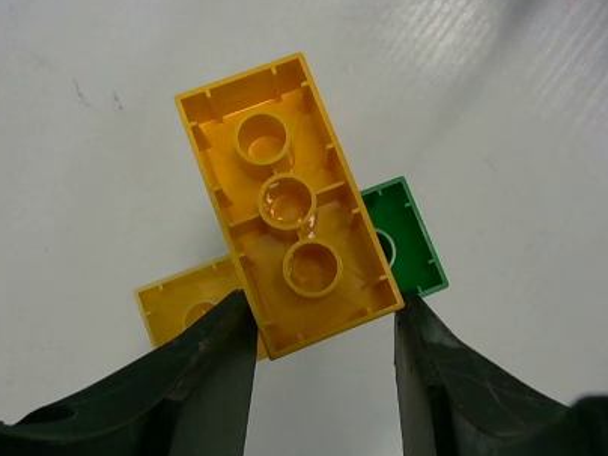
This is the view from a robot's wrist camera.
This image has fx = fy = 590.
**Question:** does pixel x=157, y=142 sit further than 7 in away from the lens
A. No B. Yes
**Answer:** B

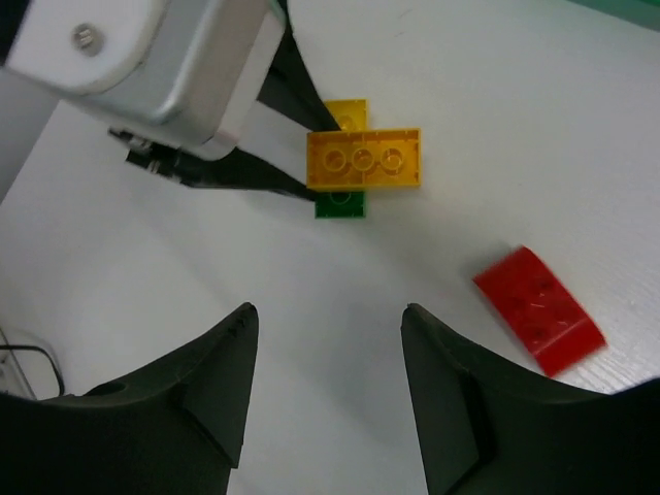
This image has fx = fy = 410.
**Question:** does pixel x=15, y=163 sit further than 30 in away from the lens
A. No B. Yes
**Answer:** A

